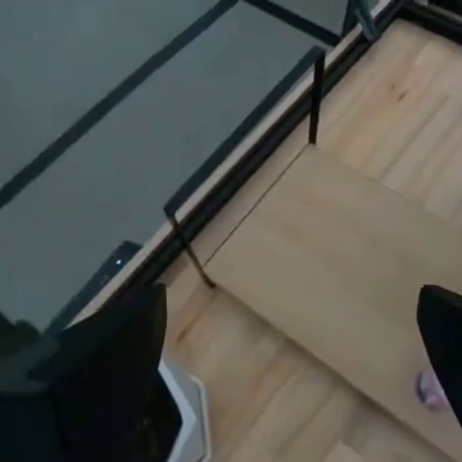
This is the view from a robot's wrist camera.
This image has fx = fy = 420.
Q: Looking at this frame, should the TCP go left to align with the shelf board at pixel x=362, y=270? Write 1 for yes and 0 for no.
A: 0
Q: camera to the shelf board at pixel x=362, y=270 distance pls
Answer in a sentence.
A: The shelf board at pixel x=362, y=270 lies at roughly 41.9 cm from the camera.
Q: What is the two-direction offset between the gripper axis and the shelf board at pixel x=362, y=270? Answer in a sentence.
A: To line the gripper up with the shelf board at pixel x=362, y=270 in its own frame, it should move 9.0 cm to the right and 12.1 cm down.
